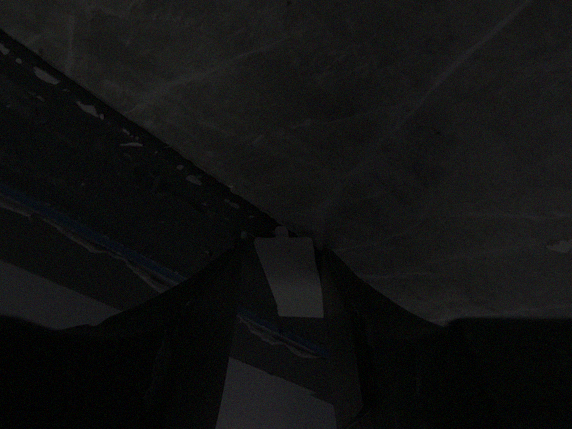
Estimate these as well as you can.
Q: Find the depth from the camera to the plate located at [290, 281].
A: 15.9 cm.
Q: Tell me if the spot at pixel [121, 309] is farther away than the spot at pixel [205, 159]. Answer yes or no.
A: Yes.
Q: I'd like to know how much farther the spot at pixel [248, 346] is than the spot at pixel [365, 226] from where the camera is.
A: 8.0 cm.
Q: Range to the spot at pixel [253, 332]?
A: 19.7 cm.
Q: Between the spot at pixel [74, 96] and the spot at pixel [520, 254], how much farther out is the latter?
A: 3.2 cm.
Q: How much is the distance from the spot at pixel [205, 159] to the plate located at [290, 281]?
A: 7.0 cm.
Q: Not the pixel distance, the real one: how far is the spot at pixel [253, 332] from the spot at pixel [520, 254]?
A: 13.6 cm.
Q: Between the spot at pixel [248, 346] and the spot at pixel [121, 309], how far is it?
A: 7.7 cm.
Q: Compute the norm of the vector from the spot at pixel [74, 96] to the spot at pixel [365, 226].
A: 10.5 cm.
